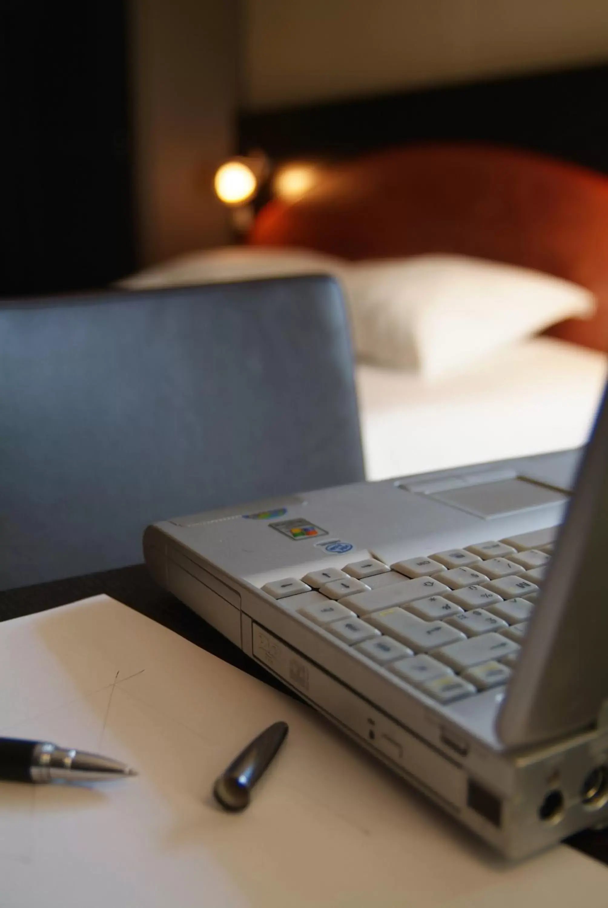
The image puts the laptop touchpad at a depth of 60 cm.
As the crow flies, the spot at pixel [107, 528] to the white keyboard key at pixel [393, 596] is 28 cm.
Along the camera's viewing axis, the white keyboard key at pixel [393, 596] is 46 cm out.
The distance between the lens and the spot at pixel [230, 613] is 49 cm.
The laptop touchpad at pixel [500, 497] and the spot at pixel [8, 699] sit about 24 cm from each other.
